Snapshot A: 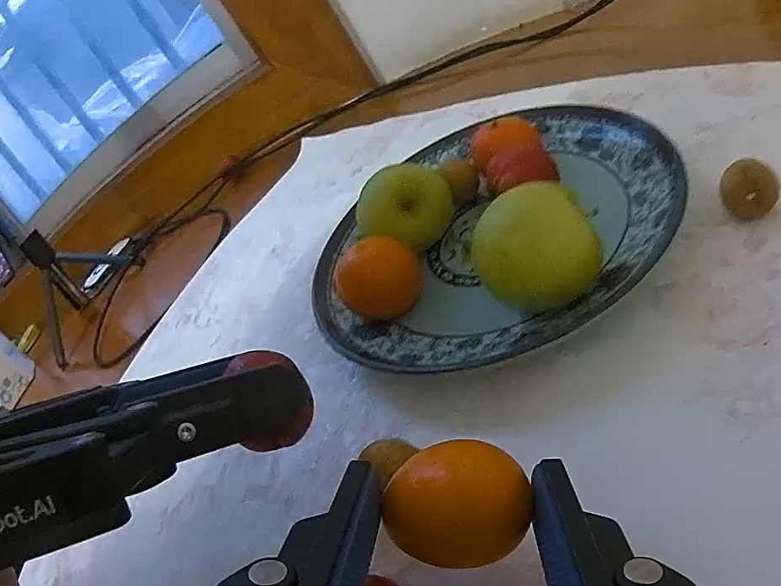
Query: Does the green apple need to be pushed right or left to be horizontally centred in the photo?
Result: Left
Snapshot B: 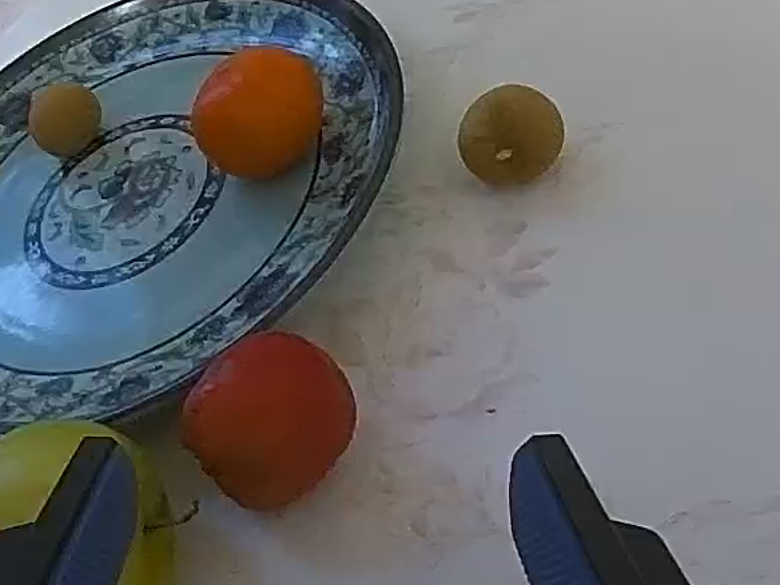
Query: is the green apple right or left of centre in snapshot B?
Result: Left
